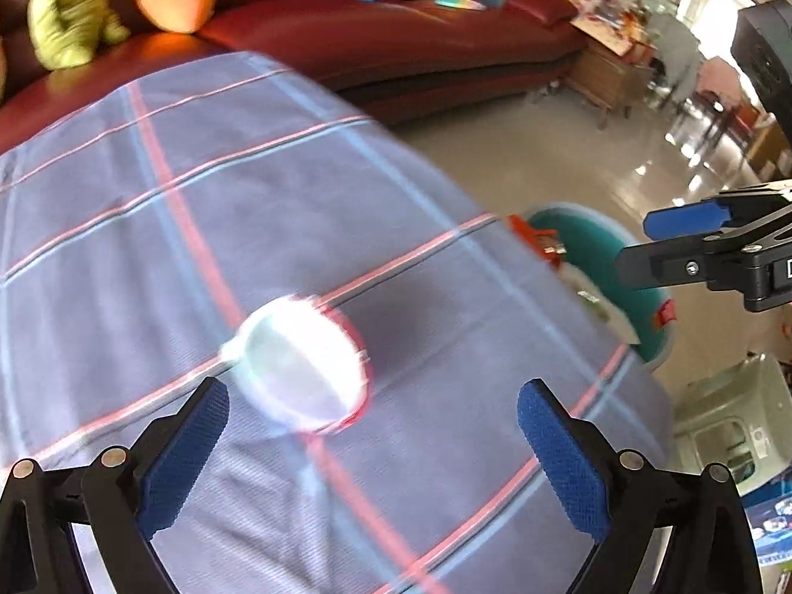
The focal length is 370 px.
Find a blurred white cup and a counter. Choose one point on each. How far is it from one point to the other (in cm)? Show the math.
Blurred white cup: at (301, 367), depth ≈ 17.8 cm
Counter: at (103, 230), depth ≈ 22.0 cm
Gap across the image ≈ 18.9 cm
Depth gap = 22.0 - 17.8 = 4.2 cm
Straight-line distance = √(gap across the image² + depth gap²) = √(18.9² + 4.2²) = 19.4 cm
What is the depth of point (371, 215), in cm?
25.8
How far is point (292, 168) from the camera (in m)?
0.278
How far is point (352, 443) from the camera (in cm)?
16.8
